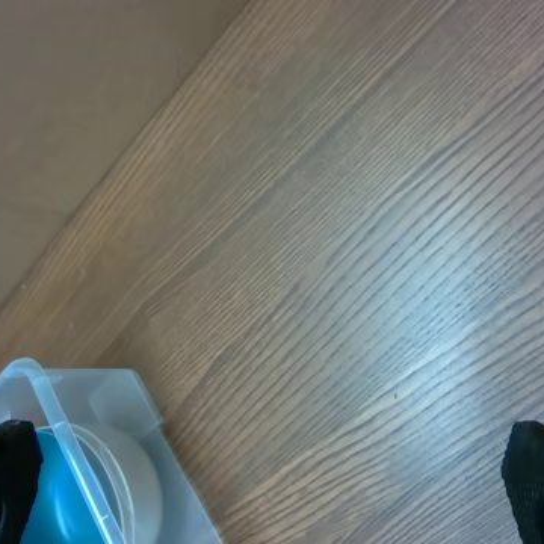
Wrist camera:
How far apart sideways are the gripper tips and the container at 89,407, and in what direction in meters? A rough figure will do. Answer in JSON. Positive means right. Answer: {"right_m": -0.18}
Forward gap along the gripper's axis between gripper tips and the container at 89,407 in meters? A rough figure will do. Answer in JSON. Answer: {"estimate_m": 0.31}
